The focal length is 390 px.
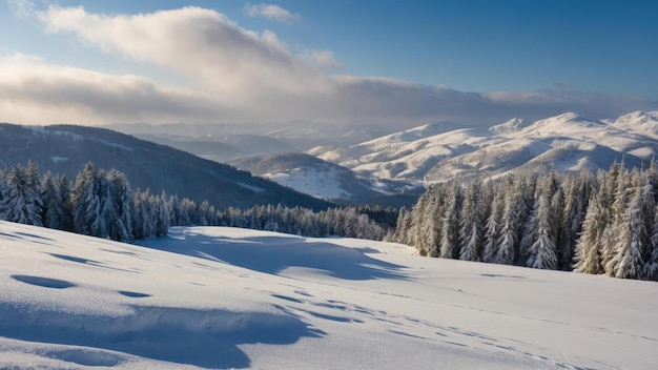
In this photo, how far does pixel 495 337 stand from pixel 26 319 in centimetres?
1038

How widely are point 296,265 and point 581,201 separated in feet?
108

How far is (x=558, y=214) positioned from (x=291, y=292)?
40.7 m

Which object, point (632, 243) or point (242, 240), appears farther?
point (242, 240)

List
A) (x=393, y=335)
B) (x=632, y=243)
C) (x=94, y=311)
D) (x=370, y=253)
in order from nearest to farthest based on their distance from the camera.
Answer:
(x=94, y=311), (x=393, y=335), (x=632, y=243), (x=370, y=253)

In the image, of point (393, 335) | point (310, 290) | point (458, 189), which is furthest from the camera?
point (458, 189)

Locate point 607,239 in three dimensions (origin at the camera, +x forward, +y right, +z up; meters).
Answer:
(34.47, 24.50, -4.77)

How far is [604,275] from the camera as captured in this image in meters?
33.1

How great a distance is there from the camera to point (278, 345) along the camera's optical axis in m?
6.14

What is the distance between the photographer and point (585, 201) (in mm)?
42688

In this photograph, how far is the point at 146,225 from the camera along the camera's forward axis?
46.8m

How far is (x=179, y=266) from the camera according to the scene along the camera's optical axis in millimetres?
13711

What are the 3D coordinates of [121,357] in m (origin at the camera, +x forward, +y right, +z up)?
(4.70, -2.49, -2.08)

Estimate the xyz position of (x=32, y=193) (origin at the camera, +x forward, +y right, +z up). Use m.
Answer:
(39.22, -29.77, -0.90)

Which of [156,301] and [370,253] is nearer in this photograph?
[156,301]

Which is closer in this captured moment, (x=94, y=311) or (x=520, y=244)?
(x=94, y=311)

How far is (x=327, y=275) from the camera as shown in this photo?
2627cm

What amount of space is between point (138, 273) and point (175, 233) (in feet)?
152

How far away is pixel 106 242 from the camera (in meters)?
18.1

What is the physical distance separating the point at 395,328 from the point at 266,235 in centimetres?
3567

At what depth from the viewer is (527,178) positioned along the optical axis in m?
49.2

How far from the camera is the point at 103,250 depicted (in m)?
13.5

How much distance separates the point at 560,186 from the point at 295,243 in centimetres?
3111
